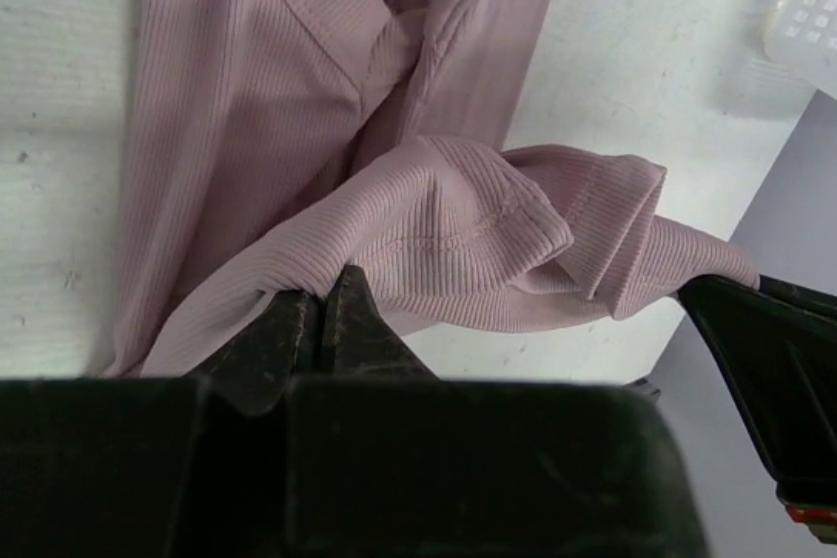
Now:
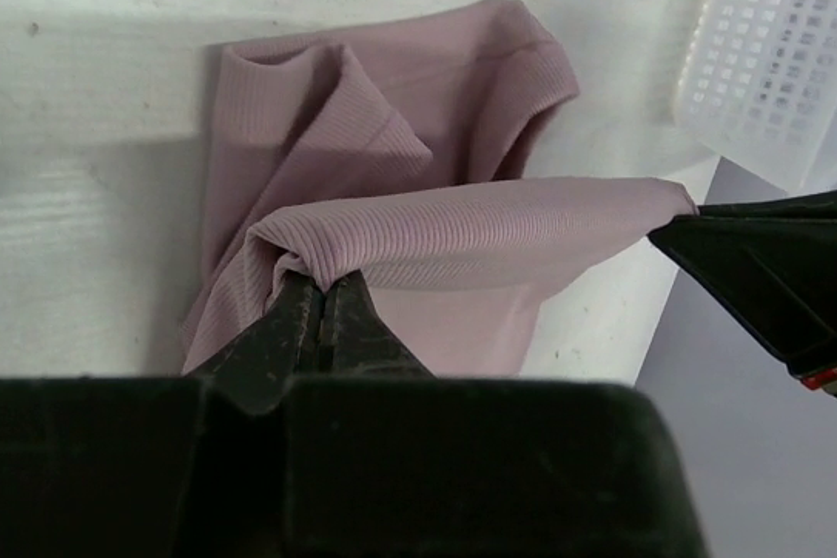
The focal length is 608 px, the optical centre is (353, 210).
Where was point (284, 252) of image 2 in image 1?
moved
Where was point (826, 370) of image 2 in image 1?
moved
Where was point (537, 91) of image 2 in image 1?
moved
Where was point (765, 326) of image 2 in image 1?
moved
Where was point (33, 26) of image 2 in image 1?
out of view
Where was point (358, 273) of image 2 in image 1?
on the gripper
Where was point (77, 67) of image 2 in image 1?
out of view
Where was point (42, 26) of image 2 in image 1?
out of view
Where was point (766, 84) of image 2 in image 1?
out of view
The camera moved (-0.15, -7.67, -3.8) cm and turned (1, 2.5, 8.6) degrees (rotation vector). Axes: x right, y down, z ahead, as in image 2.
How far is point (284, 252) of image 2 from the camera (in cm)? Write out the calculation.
Same point in image 1: it moved, so can't triangulate
Estimated depth ≈ 14.2 cm
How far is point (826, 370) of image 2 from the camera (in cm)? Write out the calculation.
Same point in image 1: it moved, so can't triangulate
Estimated depth ≈ 24.8 cm
